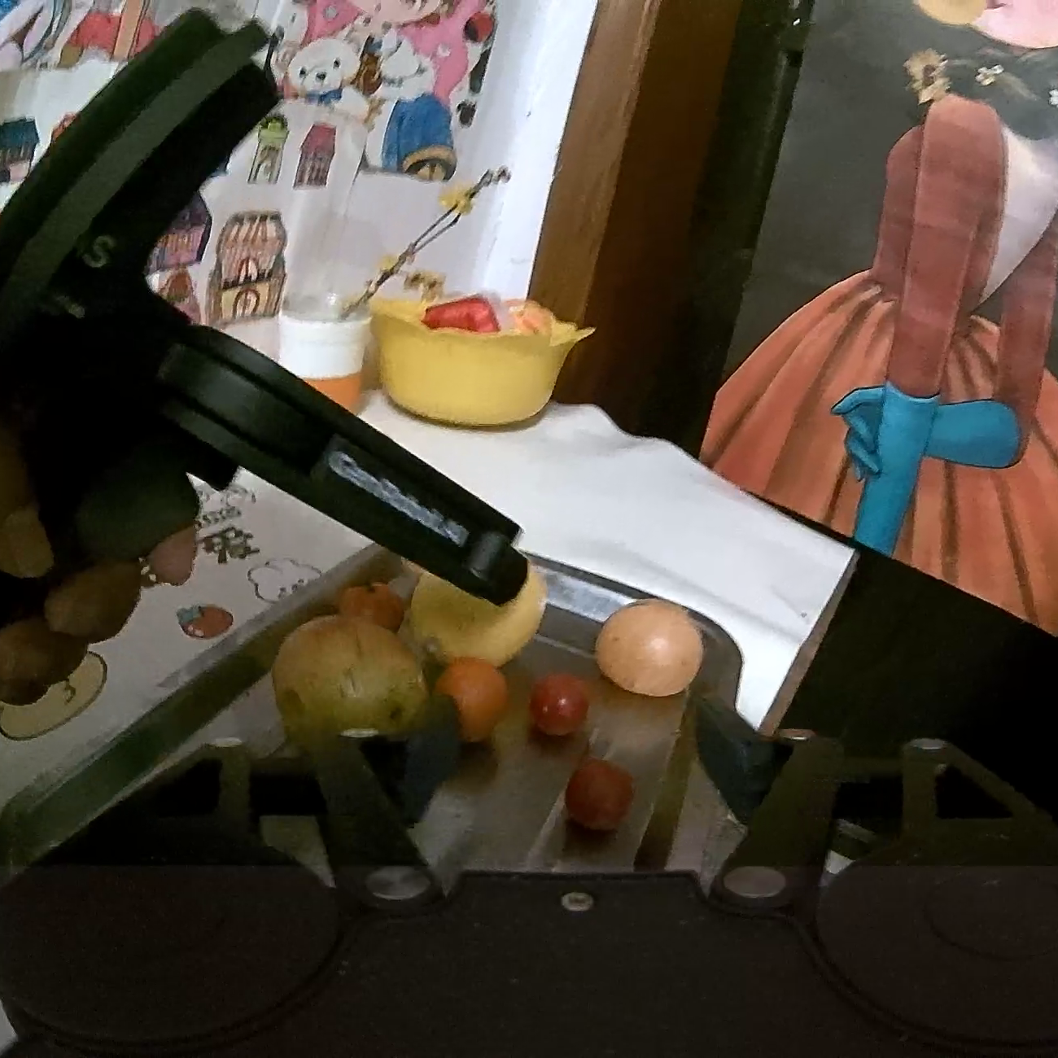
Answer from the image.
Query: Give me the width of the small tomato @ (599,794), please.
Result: Best guess: 0.022 meters.
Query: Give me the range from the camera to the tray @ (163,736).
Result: I'd say 0.184 meters.
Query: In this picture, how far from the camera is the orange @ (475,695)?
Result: Around 0.219 meters.
